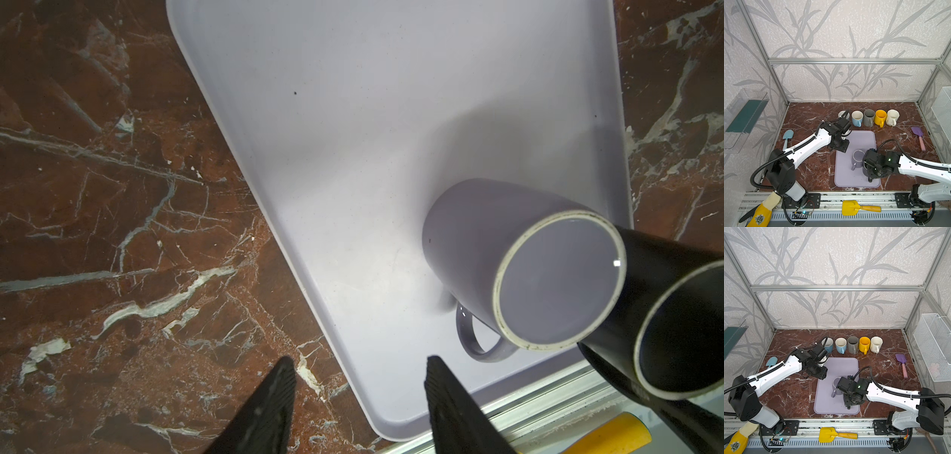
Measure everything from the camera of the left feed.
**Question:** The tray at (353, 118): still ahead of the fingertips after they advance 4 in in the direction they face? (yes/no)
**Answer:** Yes.

